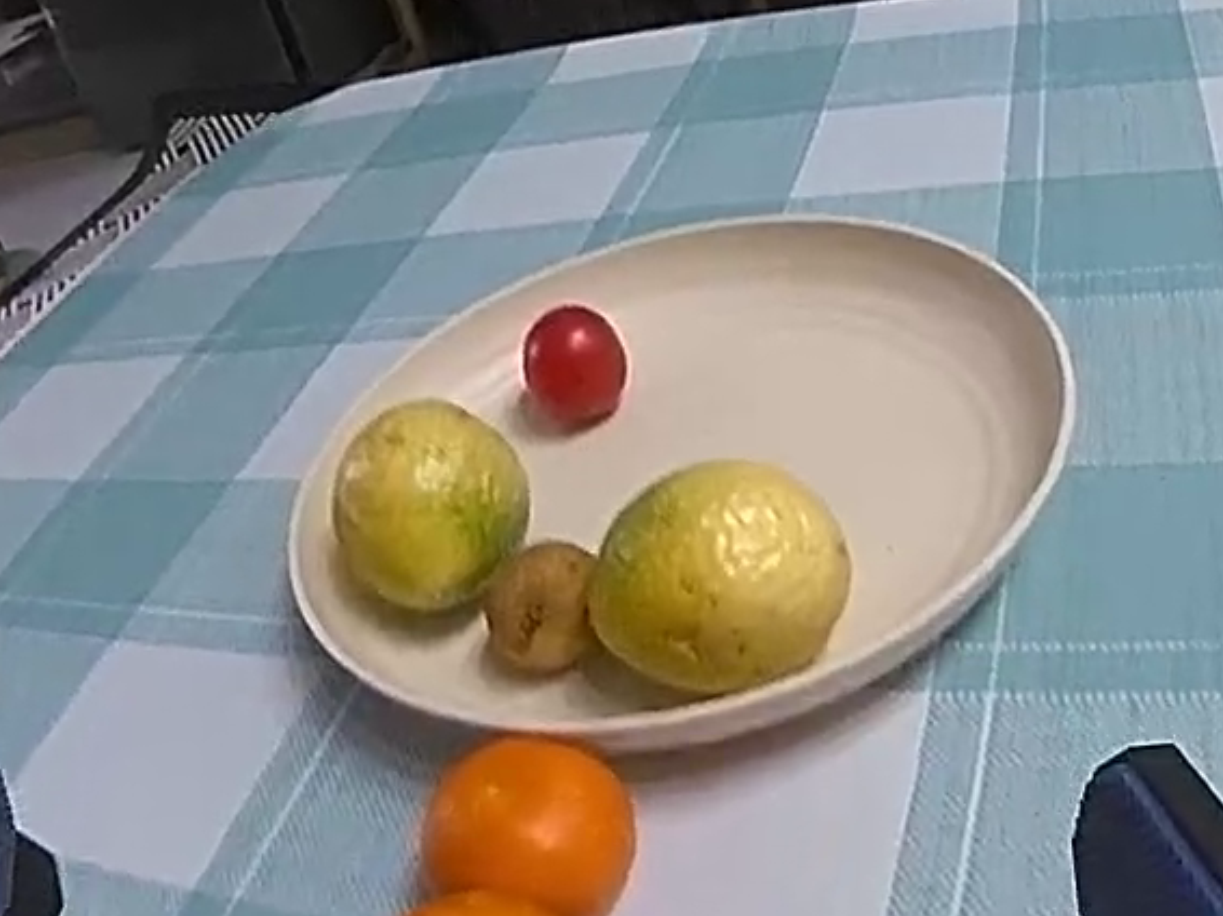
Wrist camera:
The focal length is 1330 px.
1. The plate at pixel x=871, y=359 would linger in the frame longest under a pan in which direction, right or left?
right
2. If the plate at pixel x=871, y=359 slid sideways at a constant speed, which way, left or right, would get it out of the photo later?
left
